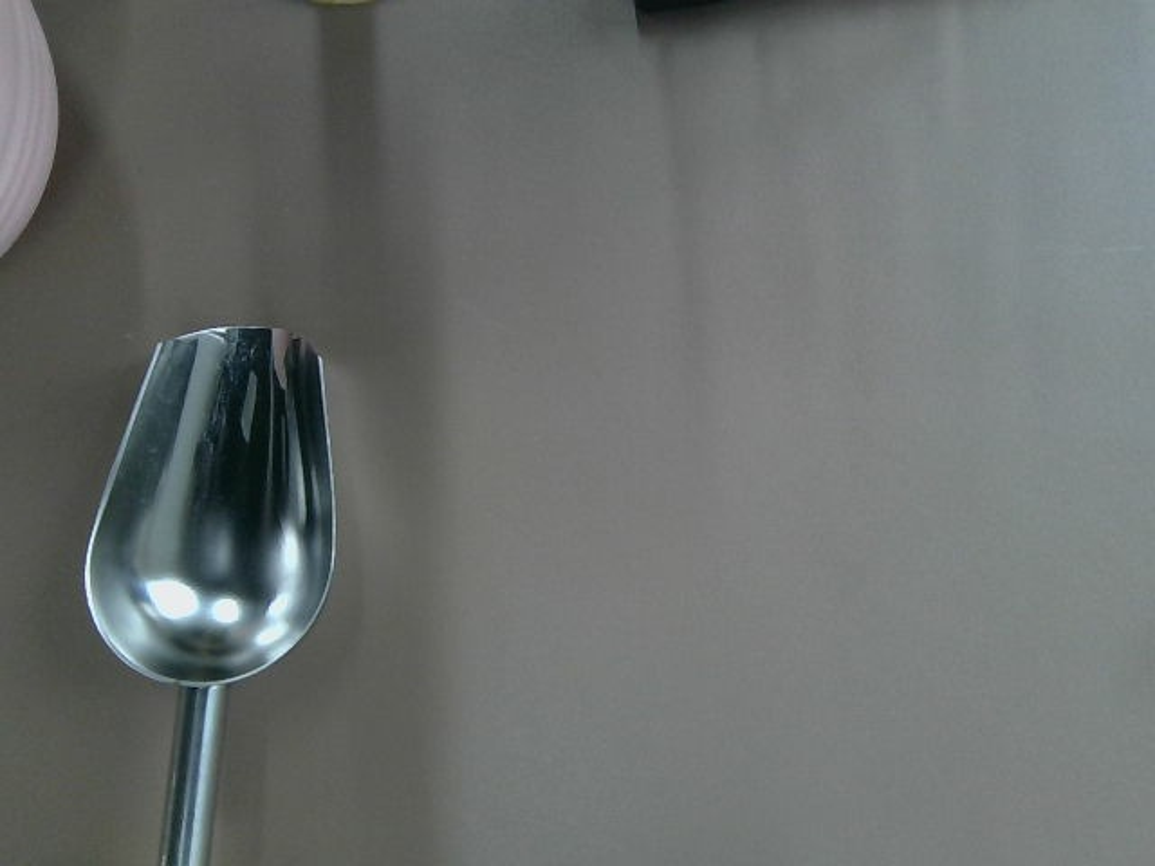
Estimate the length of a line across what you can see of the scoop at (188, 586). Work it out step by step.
True span: about 9.1 cm
Edges: (86, 553), (309, 627)
Span in pixels = sqrt((309 - 86)^2 + (627 - 553)^2) = 235 px
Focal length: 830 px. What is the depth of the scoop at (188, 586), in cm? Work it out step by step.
Distance = focal length * true span / span in pixels = 830 * 9.1 / 235 = 32.1 cm
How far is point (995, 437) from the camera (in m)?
0.365
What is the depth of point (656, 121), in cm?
36.2
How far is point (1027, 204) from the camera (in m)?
0.363
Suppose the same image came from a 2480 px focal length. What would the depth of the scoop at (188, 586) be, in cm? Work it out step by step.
Distance = focal length * true span / span in pixels = 2480 * 9.1 / 235 = 96.0 cm
